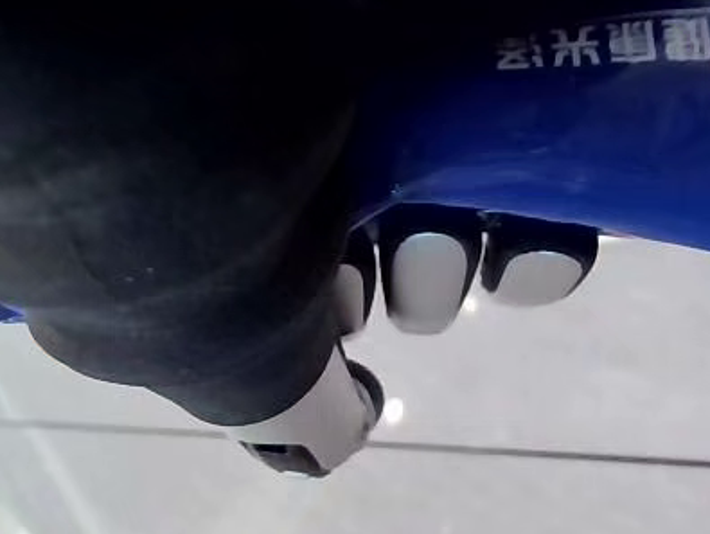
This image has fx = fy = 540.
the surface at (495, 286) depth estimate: 11 centimetres.
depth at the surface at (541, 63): 7 centimetres.
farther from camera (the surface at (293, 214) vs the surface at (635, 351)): The surface at (635, 351).
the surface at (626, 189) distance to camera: 8 centimetres.
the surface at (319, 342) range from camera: 8 centimetres.
